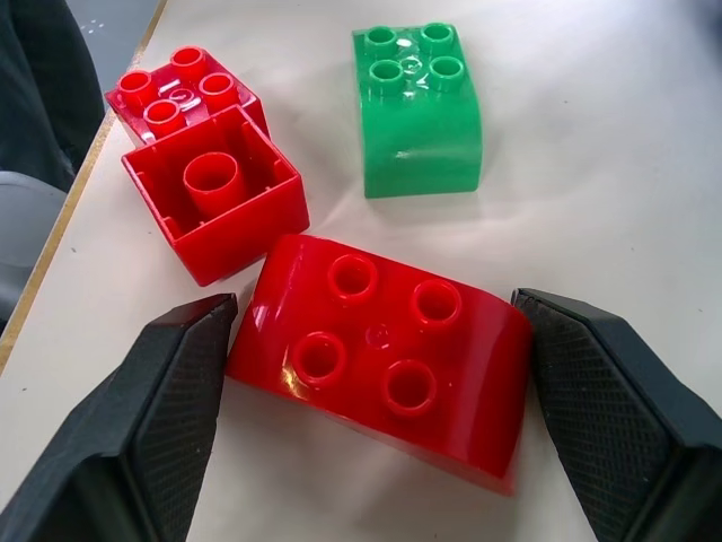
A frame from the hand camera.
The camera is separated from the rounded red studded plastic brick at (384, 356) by 76 mm.
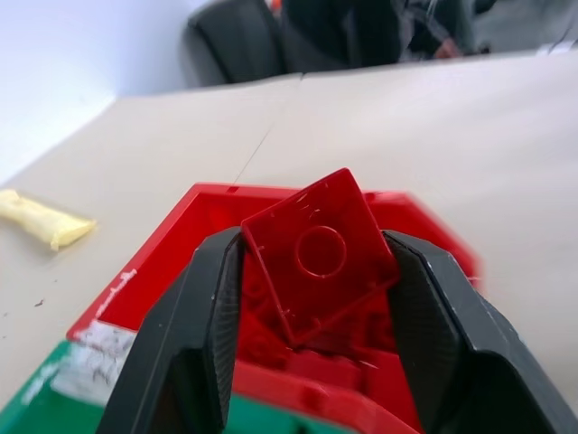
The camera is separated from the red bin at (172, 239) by 225 mm.
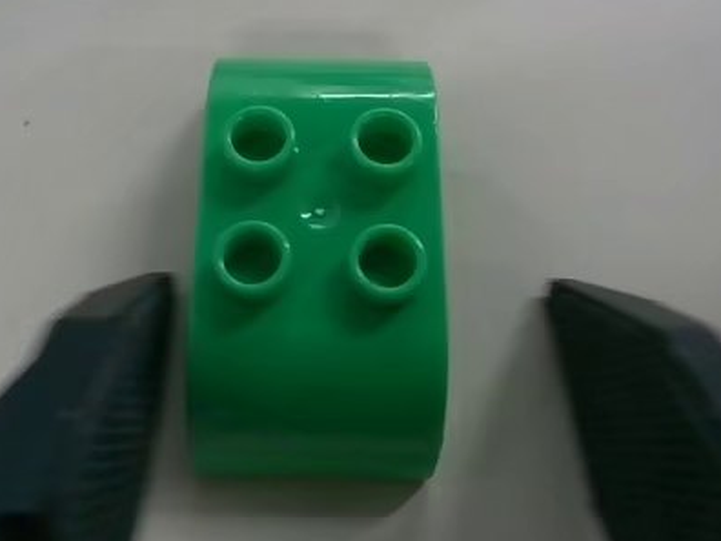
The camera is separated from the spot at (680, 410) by 73 mm.
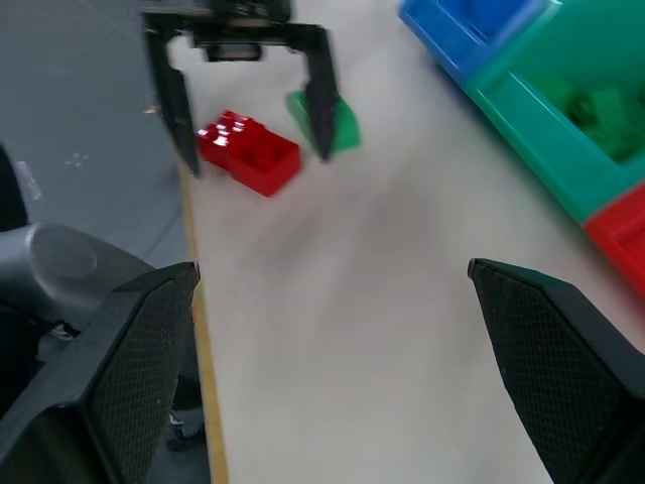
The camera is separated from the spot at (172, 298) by 85 mm.
